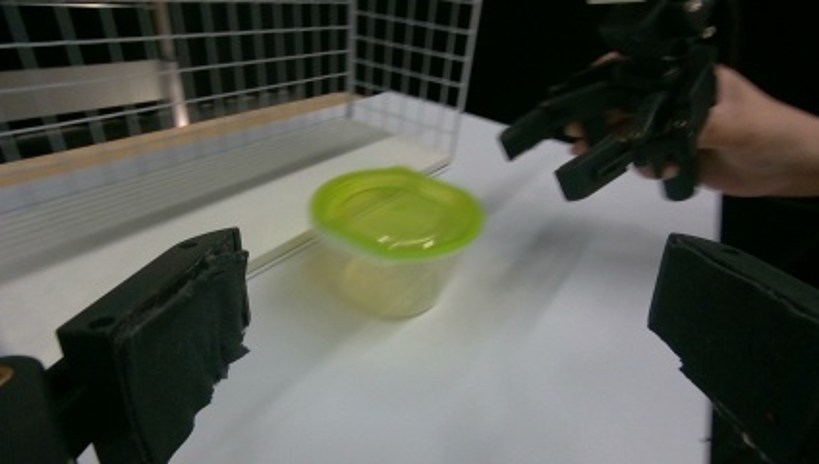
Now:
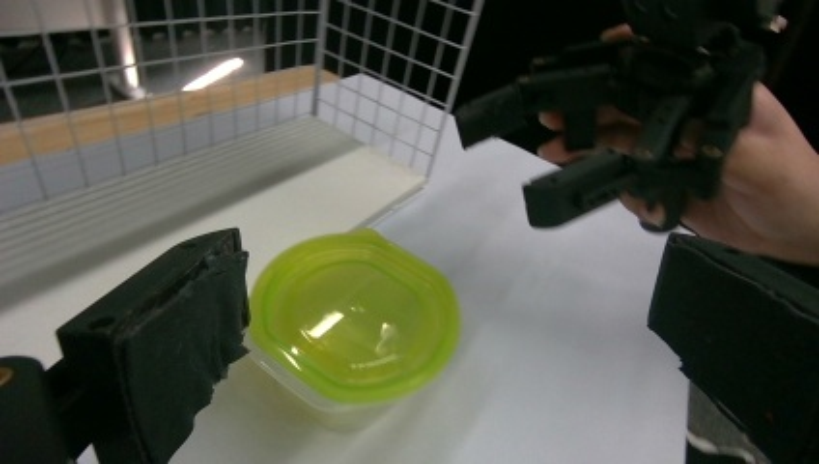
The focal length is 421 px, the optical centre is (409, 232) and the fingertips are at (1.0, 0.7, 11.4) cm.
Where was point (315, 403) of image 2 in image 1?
[369, 258]
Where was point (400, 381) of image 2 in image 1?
[435, 247]
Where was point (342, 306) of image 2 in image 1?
[383, 213]
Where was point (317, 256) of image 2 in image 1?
[360, 183]
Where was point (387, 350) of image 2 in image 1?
[421, 234]
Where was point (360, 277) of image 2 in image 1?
[395, 197]
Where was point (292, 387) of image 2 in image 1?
[350, 249]
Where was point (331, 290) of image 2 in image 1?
[372, 205]
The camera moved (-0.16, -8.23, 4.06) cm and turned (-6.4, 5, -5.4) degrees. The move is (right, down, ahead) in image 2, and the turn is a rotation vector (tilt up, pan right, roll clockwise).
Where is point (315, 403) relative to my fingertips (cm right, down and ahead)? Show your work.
Match in image 1: (369, 258)
Lens distortion: small
Corrected for the turn = (369, 258) rotated by (6.4, -5, 5.4) degrees = (331, 205)
Parallax in y = 205 - 403 = -198 px
Pixels from centre = 205 - 232 = -27 px
Depth = (focal length · move down - pixels from centre · move ahead) / parallax = (421 · (-8.23) - (-27) · 4.06) / (-198) = (-3464.83 - (-109.62)) / (-198) = -3355.21 / (-198) = 16.9 cm
Right of the camera = (x - centre x) · depth / focal length = (315 - 409) · 16.9 / 421 = -3.8 cm
Down from the camera = (y - centre y) · depth / focal length = (403 - 232) · 16.9 / 421 = 6.9 cm
From the fingertips = (right, down, depth) - fingertips = (-3.8, 6.9, 16.9) - (1.0, 0.7, 11.4) = (-4.8, 6.2, 5.5) cm
Between the fingers? no
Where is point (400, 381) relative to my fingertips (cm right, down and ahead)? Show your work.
Match in image 1: (435, 247)
Lens distortion: small
Corrected for the turn = (435, 247) rotated by (6.4, -5, 5.4) degrees = (399, 201)
Parallax in y = 201 - 381 = -180 px
Pixels from centre = 201 - 232 = -31 px
Depth = (focal length · move down - pixels from centre · move ahead) / parallax = (421 · (-8.23) - (-31) · 4.06) / (-180) = (-3464.83 - (-125.86)) / (-180) = -3338.97 / (-180) = 18.5 cm
Right of the camera = (x - centre x) · depth / focal length = (400 - 409) · 18.5 / 421 = -0.4 cm
Down from the camera = (y - centre y) · depth / focal length = (381 - 232) · 18.5 / 421 = 6.5 cm
From the fingertips = (right, down, depth) - fingertips = (-0.4, 6.5, 18.5) - (1.0, 0.7, 11.4) = (-1.4, 5.8, 7.1) cm
Between the fingers? no
